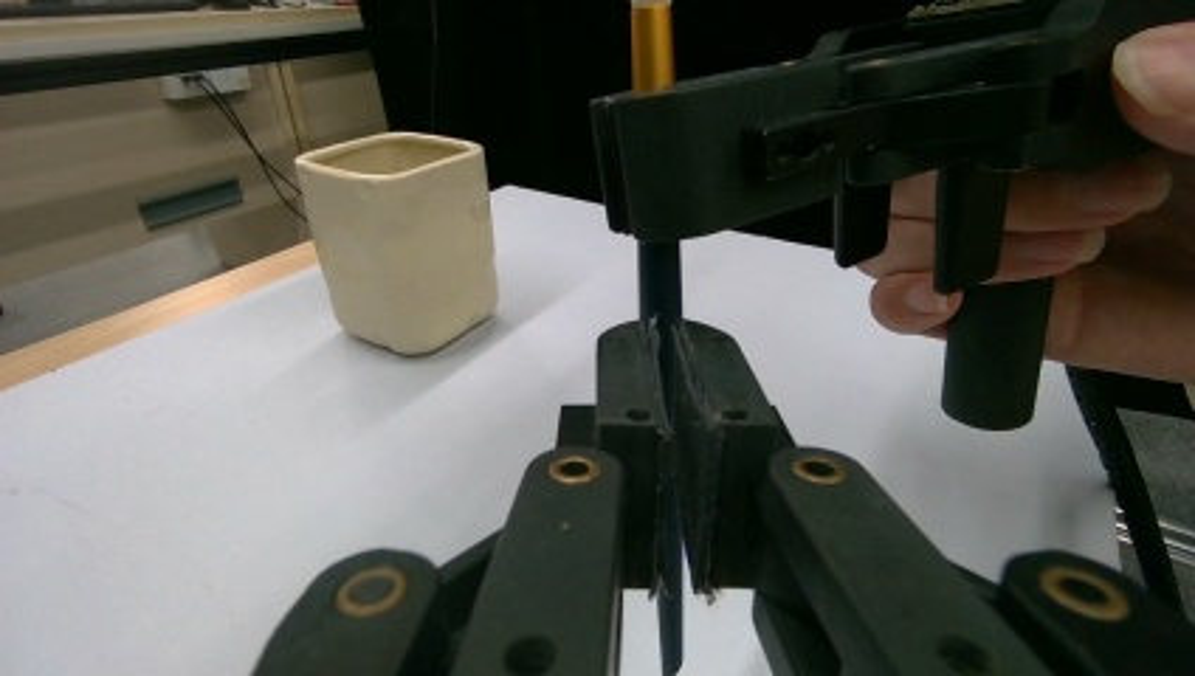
In the real world, how wide is the cup at (x=395, y=187)?
About 3.7 inches
Please, the length of the cup at (x=395, y=187)?
About 5.4 inches
